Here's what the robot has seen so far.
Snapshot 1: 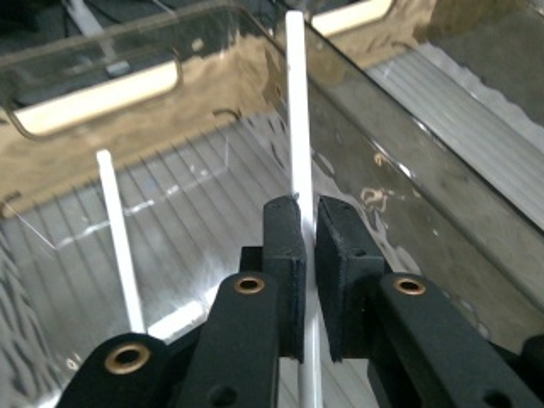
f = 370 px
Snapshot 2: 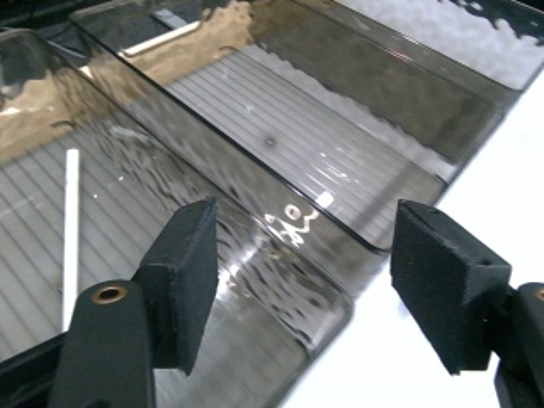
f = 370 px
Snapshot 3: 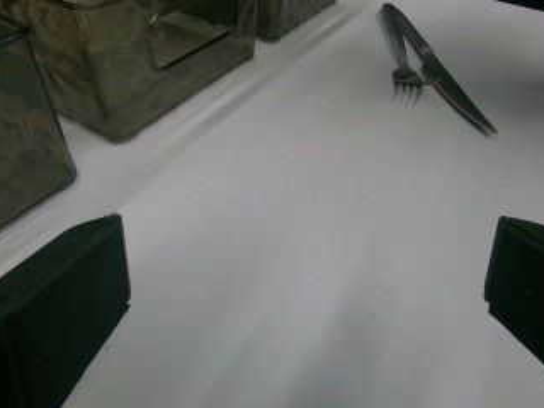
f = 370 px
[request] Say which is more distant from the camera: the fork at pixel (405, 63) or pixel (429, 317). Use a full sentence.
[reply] Of the fork at pixel (405, 63) and pixel (429, 317), the camera is farther from the fork at pixel (405, 63).
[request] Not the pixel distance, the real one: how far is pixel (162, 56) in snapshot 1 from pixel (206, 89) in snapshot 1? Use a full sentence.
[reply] As the crow flies, pixel (162, 56) in snapshot 1 to pixel (206, 89) in snapshot 1 is 0.036 meters.
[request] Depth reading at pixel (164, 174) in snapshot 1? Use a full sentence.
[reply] Pixel (164, 174) in snapshot 1 appears at a camera distance of 0.220 meters.
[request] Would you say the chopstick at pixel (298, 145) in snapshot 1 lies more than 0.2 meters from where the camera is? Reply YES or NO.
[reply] NO.
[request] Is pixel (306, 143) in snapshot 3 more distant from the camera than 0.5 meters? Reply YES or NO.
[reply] NO.
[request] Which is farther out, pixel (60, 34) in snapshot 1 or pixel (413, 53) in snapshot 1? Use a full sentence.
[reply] Of the two, pixel (60, 34) in snapshot 1 and pixel (413, 53) in snapshot 1, the farther is pixel (60, 34) in snapshot 1.
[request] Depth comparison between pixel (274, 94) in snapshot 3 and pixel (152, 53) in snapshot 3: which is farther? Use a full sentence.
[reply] Of the two, pixel (274, 94) in snapshot 3 and pixel (152, 53) in snapshot 3, the farther is pixel (274, 94) in snapshot 3.
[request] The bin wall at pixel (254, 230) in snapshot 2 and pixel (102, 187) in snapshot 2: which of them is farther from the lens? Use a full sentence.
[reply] Of the bin wall at pixel (254, 230) in snapshot 2 and pixel (102, 187) in snapshot 2, the more distant from the viewpoint is pixel (102, 187) in snapshot 2.
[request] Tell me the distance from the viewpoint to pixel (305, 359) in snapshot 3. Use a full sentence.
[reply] The range from the camera to pixel (305, 359) in snapshot 3 is 0.143 meters.
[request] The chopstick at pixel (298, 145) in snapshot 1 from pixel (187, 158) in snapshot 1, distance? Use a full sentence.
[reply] Measured point to point, the chopstick at pixel (298, 145) in snapshot 1 and pixel (187, 158) in snapshot 1 are 0.125 meters apart.
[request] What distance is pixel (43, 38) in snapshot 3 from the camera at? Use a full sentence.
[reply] Pixel (43, 38) in snapshot 3 appears at a camera distance of 0.188 meters.
